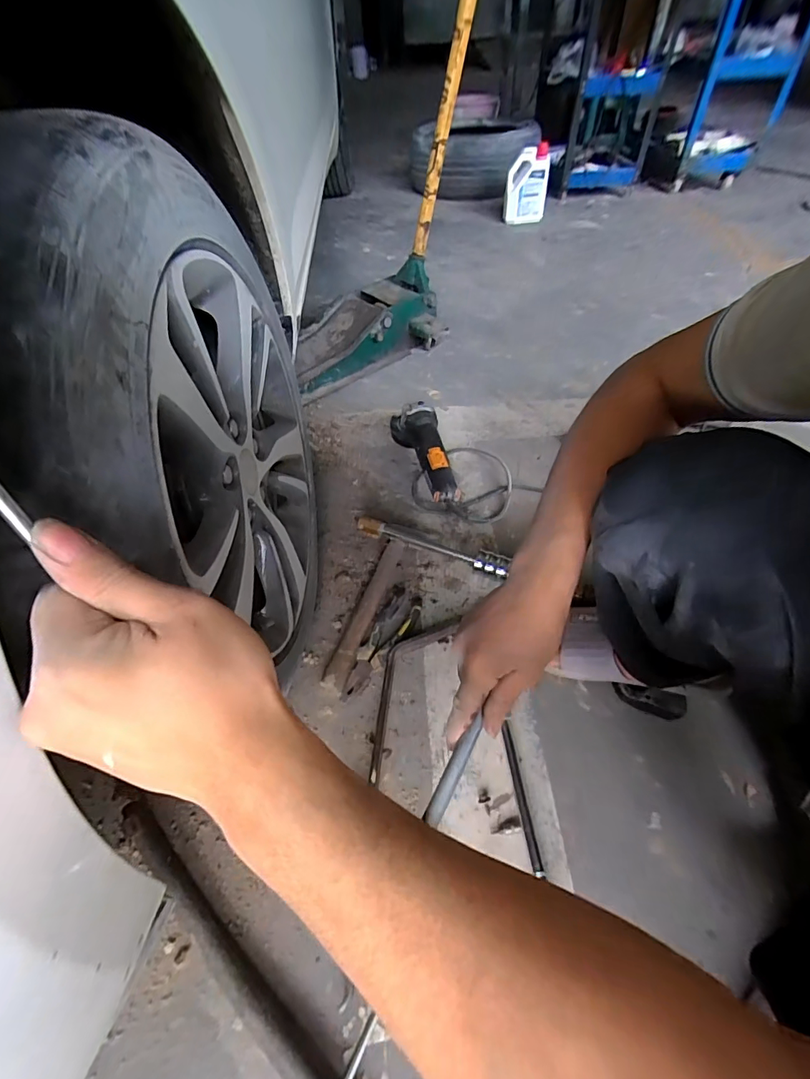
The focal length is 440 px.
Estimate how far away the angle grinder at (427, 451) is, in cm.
94.4
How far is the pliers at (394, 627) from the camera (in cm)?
70.6
